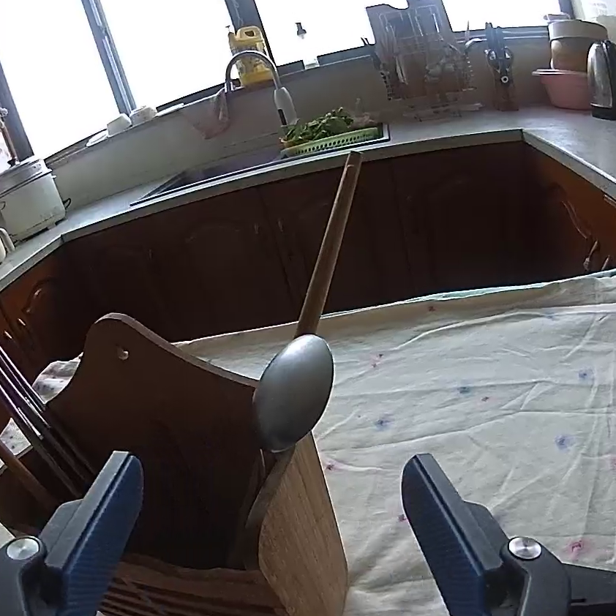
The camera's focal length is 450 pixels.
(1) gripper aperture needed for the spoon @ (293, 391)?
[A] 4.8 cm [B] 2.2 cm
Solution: [B]
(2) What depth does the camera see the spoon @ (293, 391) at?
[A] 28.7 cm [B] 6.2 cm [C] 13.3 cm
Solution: [C]
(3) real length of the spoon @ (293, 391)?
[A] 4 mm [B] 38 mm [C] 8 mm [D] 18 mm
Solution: [B]
